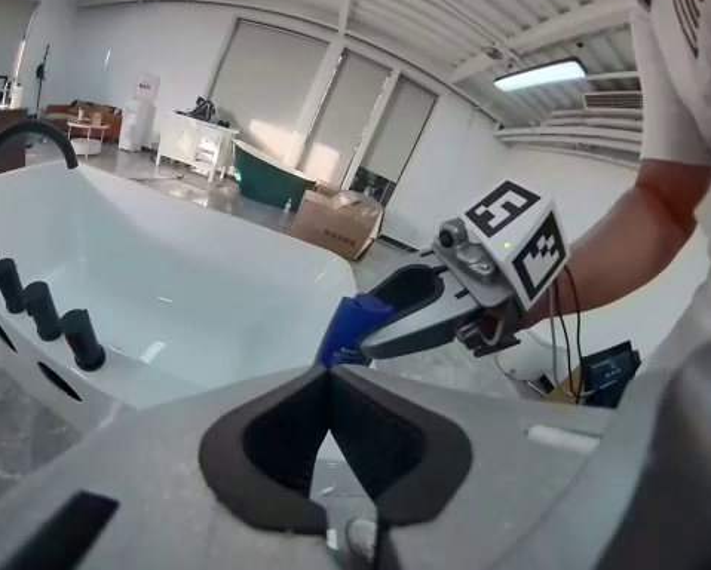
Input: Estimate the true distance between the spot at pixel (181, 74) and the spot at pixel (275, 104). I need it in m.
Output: About 1.685 metres.
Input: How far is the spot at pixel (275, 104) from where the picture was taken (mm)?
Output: About 2628 millimetres.
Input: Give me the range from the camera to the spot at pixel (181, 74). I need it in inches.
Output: About 75.7 inches.
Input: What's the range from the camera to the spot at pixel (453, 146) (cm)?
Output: About 325.4 centimetres.
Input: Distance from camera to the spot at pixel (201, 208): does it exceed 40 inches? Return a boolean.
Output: False
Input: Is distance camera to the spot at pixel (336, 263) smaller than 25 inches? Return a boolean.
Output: False
